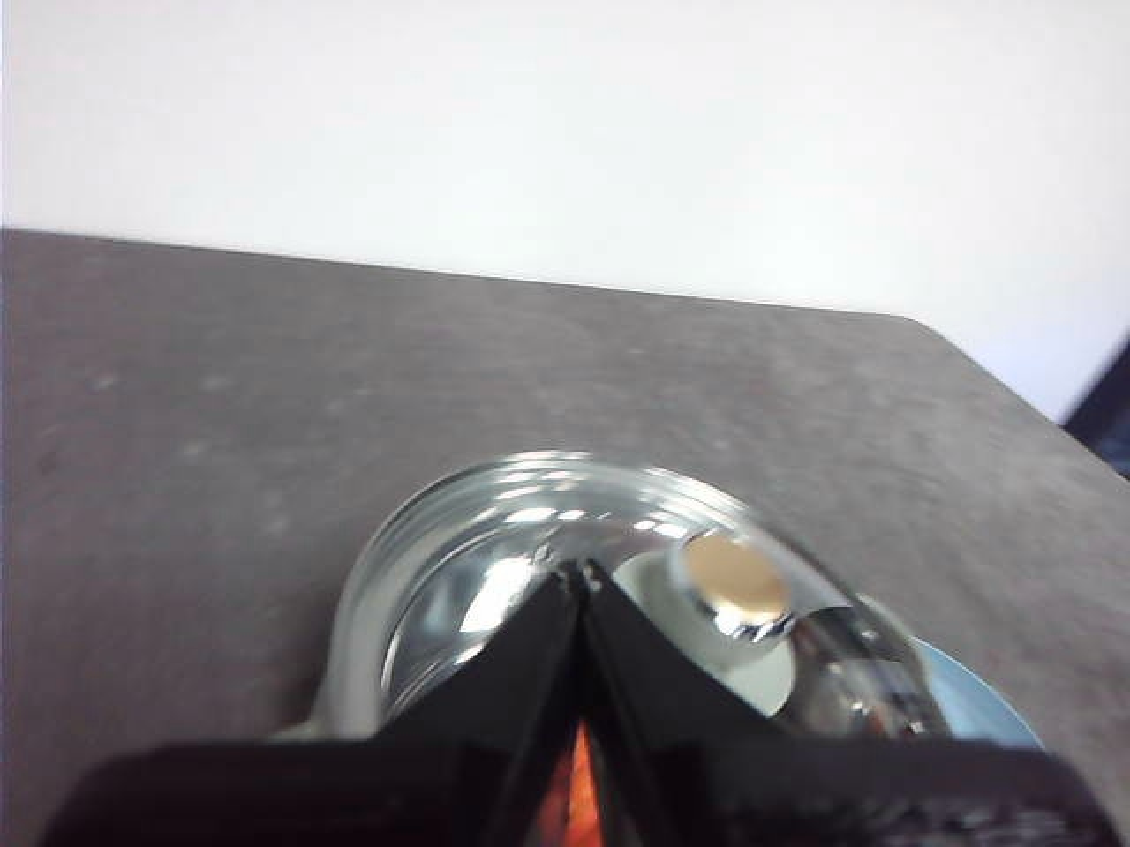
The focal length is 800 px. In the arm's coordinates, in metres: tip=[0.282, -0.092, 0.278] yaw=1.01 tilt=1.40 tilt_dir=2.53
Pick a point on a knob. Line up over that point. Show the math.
Knob: pixel (733, 583)
Where the gripper would land: below the picture
Error right in the picture ~ 0.071 m
Error up in the picture ~ 0.092 m
Picture right, in the arm's axes = (cos(yaw), sin(yaw)) = (cos(1.01), sin(1.01)) = (0.532, 0.847)
Picture up, in the arm's axes = (-sin(yaw), cos(yaw)) = (-0.847, 0.532)
Move = error right * picture right + error up * picture up = 0.071 * (0.532, 0.847) + 0.092 * (-0.847, 0.532) = (-0.040, 0.109) m
Goal = tip + move = (0.282, -0.092) + (-0.040, 0.109) = (0.242, 0.017) m
Length of the move = sqrt((-0.040)**2 + 0.109**2) = 0.116 m
Lined up to begin with (within 0.02 m)? 0.116 >= 0.02, so no
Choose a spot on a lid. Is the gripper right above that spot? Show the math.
Lid: pixel (528, 565)
Where the gripper would land: below the picture
Error right in the picture ~ 0.022 m
Error up in the picture ~ 0.176 m
Picture right, in the arm's axes = (cos(yaw), sin(yaw)) = (cos(1.01), sin(1.01)) = (0.532, 0.847)
Picture up, in the arm's axes = (-sin(yaw), cos(yaw)) = (-0.847, 0.532)
Move = error right * picture right + error up * picture up = 0.022 * (0.532, 0.847) + 0.176 * (-0.847, 0.532) = (-0.137, 0.112) m
Goal = tip + move = (0.282, -0.092) + (-0.137, 0.112) = (0.145, 0.020) m
Length of the move = sqrt((-0.137)**2 + 0.112**2) = 0.177 m
Lined up (within 0.02 m)? 0.177 >= 0.02, so no
